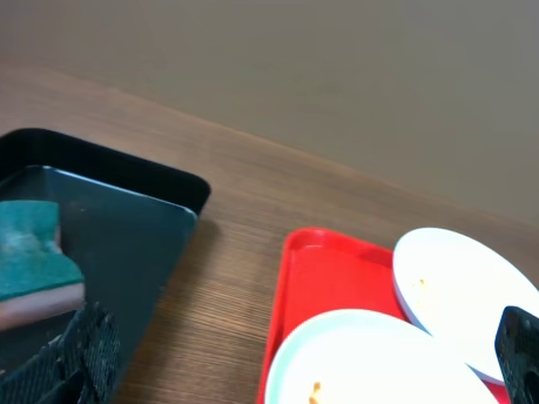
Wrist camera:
- TCP-closest the black tray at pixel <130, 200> or the clean-looking plate at pixel <357, 357>: the clean-looking plate
- TCP lateral offset to the sponge: left: 0.17 m
- the sponge along-axis distance ahead of gripper: 0.11 m
